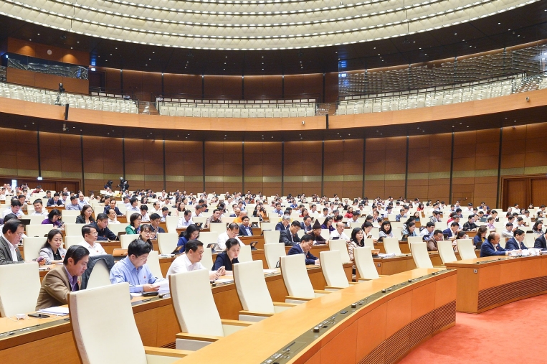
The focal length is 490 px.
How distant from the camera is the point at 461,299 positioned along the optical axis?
21.9 feet

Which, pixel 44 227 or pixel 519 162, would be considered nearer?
pixel 44 227

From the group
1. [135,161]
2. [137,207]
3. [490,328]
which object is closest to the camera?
[490,328]

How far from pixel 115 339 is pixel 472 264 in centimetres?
545

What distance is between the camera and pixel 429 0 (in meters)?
17.8

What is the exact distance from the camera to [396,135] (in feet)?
74.8

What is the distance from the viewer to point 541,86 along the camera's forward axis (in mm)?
16307

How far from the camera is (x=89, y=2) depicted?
17.9 metres

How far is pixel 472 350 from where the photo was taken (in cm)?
478

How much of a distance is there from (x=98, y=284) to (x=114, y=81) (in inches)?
851

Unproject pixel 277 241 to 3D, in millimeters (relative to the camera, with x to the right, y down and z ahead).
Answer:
(57, 1002, 8273)

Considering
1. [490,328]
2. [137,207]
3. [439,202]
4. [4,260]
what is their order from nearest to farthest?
[4,260] < [490,328] < [137,207] < [439,202]

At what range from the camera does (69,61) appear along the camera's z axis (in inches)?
840

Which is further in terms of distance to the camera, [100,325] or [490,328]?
[490,328]

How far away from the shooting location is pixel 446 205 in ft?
63.9

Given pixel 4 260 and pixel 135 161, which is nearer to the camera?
pixel 4 260

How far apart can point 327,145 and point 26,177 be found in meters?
13.9

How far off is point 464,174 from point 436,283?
17688mm

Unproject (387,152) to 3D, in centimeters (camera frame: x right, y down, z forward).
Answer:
(536, -137, 2370)

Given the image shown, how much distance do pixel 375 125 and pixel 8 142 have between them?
15.3 meters

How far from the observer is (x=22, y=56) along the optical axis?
1986 centimetres

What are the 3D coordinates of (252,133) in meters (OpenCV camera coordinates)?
(-0.93, -2.14, 21.91)

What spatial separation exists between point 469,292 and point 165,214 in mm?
6060
